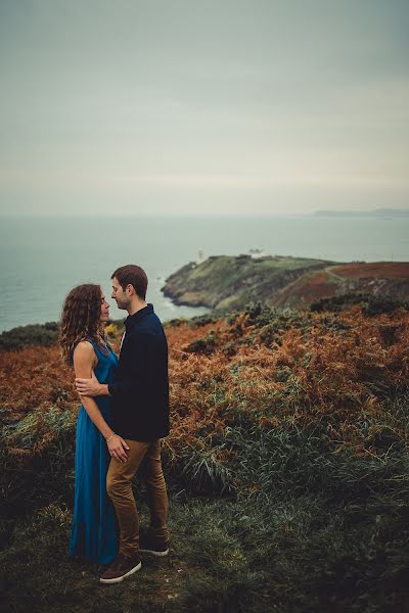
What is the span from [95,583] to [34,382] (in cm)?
532

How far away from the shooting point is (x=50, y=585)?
13.3ft

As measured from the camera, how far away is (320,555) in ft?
13.5

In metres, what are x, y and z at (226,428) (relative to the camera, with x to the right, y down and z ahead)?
(0.31, 1.70, 6.19)

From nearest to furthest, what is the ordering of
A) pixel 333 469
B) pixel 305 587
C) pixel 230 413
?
pixel 305 587
pixel 333 469
pixel 230 413

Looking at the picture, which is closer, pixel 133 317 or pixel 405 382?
pixel 133 317

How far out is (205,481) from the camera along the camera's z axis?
5.68 metres

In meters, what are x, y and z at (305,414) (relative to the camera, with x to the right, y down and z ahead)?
(1.41, 1.51, 6.22)

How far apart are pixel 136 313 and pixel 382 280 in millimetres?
36138

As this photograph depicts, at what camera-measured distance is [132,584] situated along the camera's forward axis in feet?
13.5

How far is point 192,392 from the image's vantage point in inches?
284

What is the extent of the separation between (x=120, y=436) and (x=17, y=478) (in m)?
2.43

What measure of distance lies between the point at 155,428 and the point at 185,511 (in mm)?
1714

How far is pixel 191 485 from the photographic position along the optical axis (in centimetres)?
569

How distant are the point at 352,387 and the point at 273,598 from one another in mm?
3642

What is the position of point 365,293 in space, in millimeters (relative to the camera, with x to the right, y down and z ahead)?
(5219, -414, 14375)

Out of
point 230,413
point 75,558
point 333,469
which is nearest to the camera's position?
point 75,558

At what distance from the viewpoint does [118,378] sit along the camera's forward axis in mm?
4059

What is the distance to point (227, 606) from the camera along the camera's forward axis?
364 centimetres

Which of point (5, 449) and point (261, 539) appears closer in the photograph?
point (261, 539)

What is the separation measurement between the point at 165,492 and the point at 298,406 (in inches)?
104

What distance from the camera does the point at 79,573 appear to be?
14.0 ft

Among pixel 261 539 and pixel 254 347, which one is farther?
pixel 254 347
